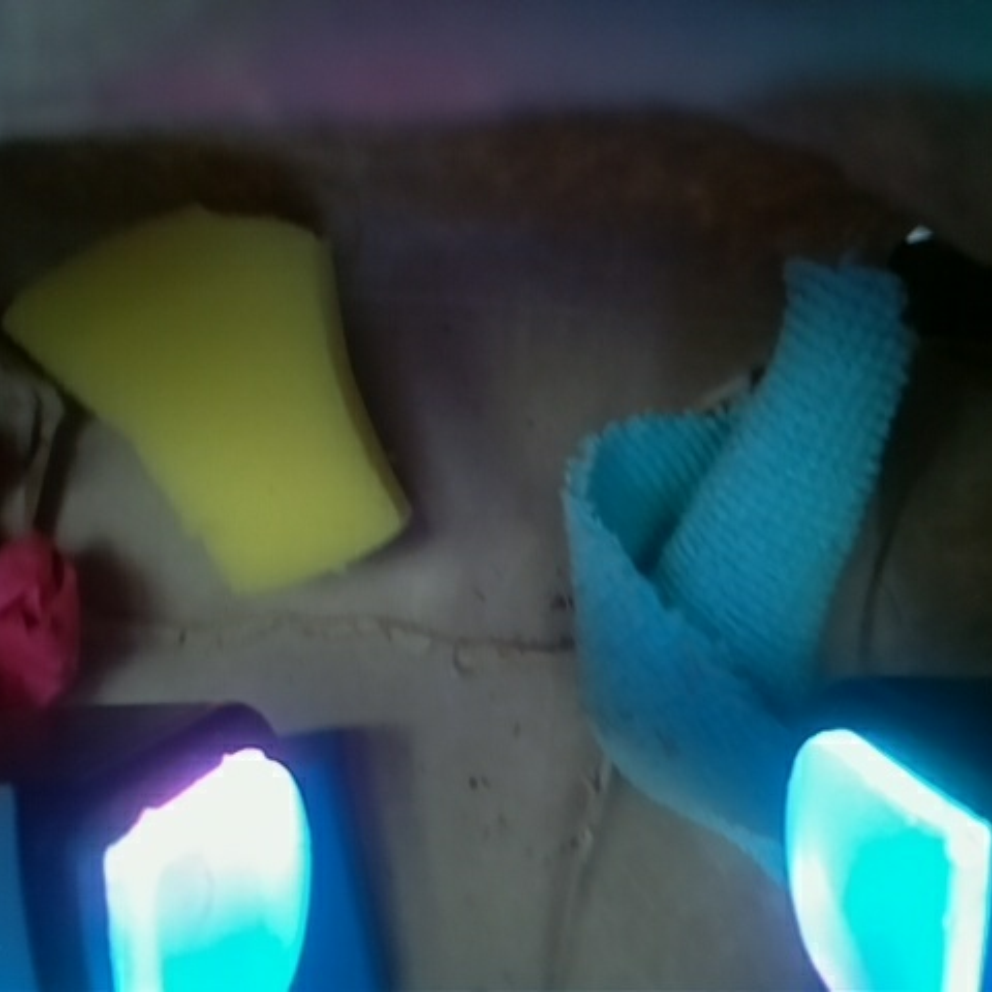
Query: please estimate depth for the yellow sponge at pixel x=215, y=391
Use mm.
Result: 94
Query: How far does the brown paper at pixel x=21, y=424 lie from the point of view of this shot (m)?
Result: 0.11
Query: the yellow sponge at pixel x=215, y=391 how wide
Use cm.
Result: 4
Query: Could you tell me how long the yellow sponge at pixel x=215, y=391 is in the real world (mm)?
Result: 57
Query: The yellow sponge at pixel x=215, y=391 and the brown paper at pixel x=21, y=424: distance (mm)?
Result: 42
